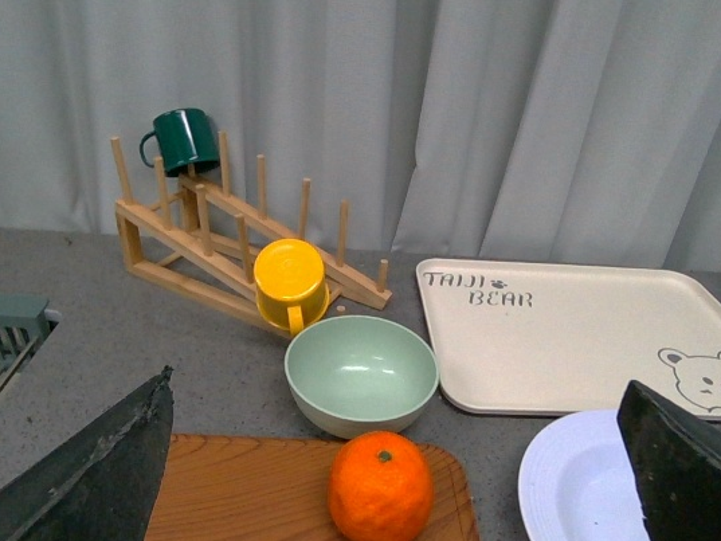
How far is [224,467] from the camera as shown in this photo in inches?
16.42

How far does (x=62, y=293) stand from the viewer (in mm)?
630

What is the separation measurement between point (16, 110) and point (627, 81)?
749 mm

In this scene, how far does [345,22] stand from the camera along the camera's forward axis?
2.005ft

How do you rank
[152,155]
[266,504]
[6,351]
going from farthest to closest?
[152,155]
[6,351]
[266,504]

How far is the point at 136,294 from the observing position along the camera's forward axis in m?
0.637

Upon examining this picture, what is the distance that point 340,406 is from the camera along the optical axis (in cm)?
49.0

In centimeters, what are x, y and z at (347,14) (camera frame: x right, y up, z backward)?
(-1.5, 28.4, -60.7)

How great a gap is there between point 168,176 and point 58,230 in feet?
0.689

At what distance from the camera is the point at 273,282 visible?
19.80 inches

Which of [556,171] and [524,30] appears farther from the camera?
[556,171]

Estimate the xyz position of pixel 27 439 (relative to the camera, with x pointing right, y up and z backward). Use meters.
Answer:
(-0.287, -0.145, -0.441)

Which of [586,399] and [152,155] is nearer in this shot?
[586,399]

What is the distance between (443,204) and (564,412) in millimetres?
327

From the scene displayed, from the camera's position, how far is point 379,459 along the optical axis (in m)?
0.353

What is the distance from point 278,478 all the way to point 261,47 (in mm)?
488

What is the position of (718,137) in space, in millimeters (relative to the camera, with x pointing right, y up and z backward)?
(462, 171, -712)

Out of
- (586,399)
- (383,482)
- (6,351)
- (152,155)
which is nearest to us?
(383,482)

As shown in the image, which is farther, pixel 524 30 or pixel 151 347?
pixel 524 30

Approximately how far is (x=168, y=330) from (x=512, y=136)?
0.484 metres

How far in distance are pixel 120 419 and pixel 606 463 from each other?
46.5 centimetres

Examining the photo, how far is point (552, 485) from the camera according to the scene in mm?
413

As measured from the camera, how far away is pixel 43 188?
72.0cm
